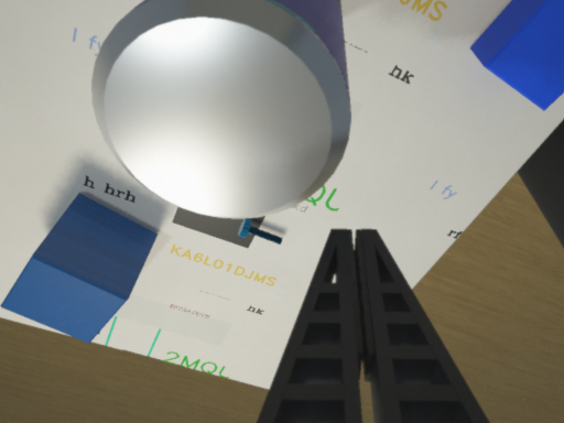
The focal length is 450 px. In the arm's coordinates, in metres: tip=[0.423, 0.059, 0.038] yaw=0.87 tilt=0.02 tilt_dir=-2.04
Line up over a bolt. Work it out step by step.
Bolt: at (257, 231)
Going straight down, the gripper lands at: (340, 62)
Error right in the image ≈ -0.047 m
Error up in the image ≈ -0.109 m
Image right, in the arm's axes = (cos(yaw), sin(yaw)) = (cos(0.87), sin(0.87)) = (0.645, 0.764)
Image up, in the arm's axes = (-sin(yaw), cos(yaw)) = (-0.764, 0.645)
Move = error right × image right + error up × image up = -0.047 × (0.645, 0.764) + (-0.109) × (-0.764, 0.645) = (0.053, -0.106) m
Target = tip + move = (0.423, 0.059) + (0.053, -0.106) = (0.476, -0.047) m
Length of the move = √(0.053² + (-0.106)²) = 0.119 m
Lined up before moving (within 0.02 m)? 0.119 ≥ 0.02, so no
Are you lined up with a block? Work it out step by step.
Block: at (556, 28)
Going straight down, the gripper lands at: (340, 62)
Error right in the image ≈ 0.087 m
Error up in the image ≈ 0.027 m
Image right, in the arm's axes = (cos(yaw), sin(yaw)) = (cos(0.87), sin(0.87)) = (0.645, 0.764)
Image up, in the arm's axes = (-sin(yaw), cos(yaw)) = (-0.764, 0.645)
Move = error right × image right + error up × image up = 0.087 × (0.645, 0.764) + 0.027 × (-0.764, 0.645) = (0.035, 0.084) m
Target = tip + move = (0.423, 0.059) + (0.035, 0.084) = (0.458, 0.143) m
Length of the move = √(0.035² + 0.084²) = 0.091 m
Lined up (within 0.02 m)? 0.091 ≥ 0.02, so no
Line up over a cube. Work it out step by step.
Cube: at (82, 270)
Going straight down, the gripper lands at: (340, 62)
Error right in the image ≈ -0.134 m
Error up in the image ≈ -0.101 m
Image right, in the arm's axes = (cos(yaw), sin(yaw)) = (cos(0.87), sin(0.87)) = (0.645, 0.764)
Image up, in the arm's axes = (-sin(yaw), cos(yaw)) = (-0.764, 0.645)
Move = error right × image right + error up × image up = -0.134 × (0.645, 0.764) + (-0.101) × (-0.764, 0.645) = (-0.009, -0.168) m
Target = tip + move = (0.423, 0.059) + (-0.009, -0.168) = (0.414, -0.109) m
Length of the move = √((-0.009)² + (-0.168)²) = 0.168 m
Lined up before moving (within 0.02 m)? 0.168 ≥ 0.02, so no
